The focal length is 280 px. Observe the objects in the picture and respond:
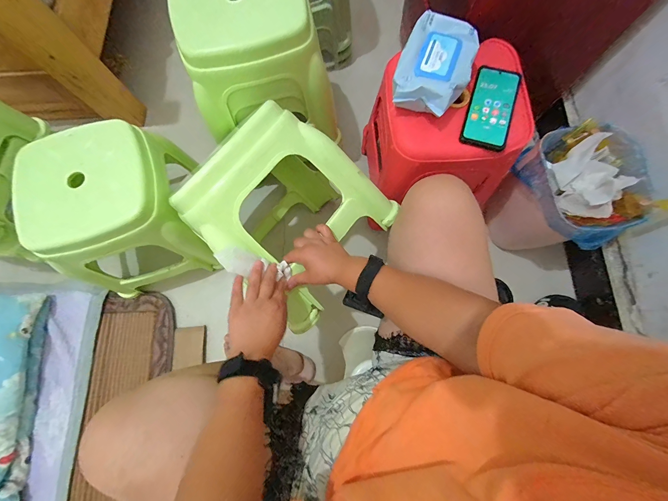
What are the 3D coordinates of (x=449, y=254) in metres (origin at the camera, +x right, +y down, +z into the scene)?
(0.149, 0.005, 0.367)

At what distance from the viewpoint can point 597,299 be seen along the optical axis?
0.743 m

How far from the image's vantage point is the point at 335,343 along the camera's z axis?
78.5 cm

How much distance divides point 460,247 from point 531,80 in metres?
0.814

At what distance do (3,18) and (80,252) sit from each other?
23.23 inches

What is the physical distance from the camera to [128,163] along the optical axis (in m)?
0.575

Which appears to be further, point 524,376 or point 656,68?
point 656,68

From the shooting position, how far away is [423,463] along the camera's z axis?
0.266m

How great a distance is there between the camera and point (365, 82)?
100.3cm

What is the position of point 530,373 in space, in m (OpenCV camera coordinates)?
(0.169, 0.106, 0.243)

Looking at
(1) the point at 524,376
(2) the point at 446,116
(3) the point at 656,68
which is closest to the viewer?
(1) the point at 524,376

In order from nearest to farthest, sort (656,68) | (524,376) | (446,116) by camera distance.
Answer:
(524,376) → (446,116) → (656,68)

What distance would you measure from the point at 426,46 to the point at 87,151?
2.269 ft

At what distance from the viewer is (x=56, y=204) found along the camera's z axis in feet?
1.820

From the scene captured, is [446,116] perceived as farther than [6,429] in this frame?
No

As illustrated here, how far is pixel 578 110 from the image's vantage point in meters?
0.839

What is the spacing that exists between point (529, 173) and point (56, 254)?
98.7 centimetres

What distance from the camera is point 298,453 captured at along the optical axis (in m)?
0.393

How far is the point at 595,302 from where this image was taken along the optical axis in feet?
2.450

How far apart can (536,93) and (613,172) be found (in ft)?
1.337

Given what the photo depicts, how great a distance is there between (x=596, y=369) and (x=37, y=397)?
1.144m

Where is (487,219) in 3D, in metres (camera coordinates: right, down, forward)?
(0.442, -0.089, 0.816)

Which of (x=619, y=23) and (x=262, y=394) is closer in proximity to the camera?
(x=262, y=394)
